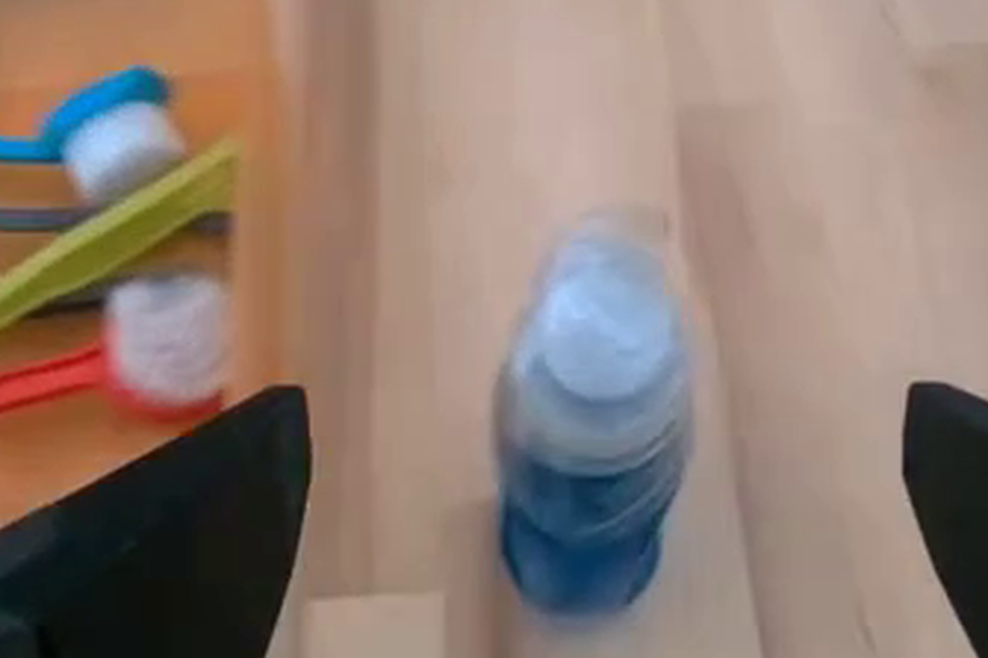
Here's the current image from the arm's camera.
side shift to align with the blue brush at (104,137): left: 0.15 meters
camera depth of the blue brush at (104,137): 0.32 meters
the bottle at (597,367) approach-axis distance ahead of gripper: 0.04 meters
